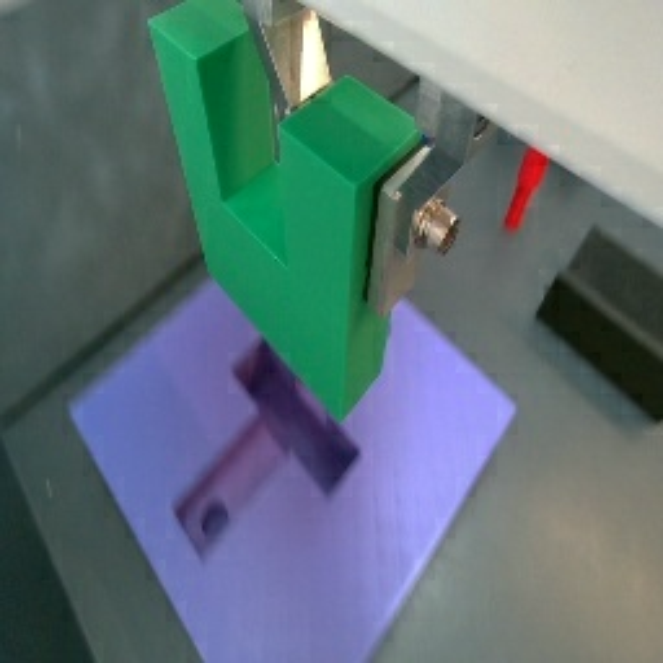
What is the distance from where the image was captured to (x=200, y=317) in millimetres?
324

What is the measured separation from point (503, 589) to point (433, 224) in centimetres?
26.2

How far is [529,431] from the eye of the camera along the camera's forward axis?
0.343 meters

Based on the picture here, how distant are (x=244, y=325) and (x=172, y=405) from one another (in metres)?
0.071

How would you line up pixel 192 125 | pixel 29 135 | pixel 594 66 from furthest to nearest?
pixel 29 135, pixel 192 125, pixel 594 66

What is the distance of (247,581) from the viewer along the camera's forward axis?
0.244m

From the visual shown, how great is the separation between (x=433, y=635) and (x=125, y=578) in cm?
22.3

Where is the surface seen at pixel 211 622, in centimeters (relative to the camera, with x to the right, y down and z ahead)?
(-6.5, 12.6, 23.4)

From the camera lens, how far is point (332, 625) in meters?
0.234

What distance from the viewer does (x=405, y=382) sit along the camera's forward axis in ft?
0.989

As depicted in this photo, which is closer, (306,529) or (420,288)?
(306,529)

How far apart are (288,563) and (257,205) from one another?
0.165 meters

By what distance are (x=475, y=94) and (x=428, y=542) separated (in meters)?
0.228

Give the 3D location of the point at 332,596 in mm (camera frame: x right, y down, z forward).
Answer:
(5, 117, 240)

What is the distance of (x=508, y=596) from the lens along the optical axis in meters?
0.289

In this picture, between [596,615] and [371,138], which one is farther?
[596,615]

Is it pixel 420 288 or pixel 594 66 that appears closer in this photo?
pixel 594 66

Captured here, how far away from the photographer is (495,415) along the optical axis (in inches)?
11.40

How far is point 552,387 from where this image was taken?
0.361 m

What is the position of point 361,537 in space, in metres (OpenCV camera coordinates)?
(0.024, 0.096, 0.255)

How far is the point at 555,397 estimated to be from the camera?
356 millimetres

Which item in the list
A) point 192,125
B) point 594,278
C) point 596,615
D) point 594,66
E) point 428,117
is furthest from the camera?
point 594,278

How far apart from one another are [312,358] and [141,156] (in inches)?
11.79
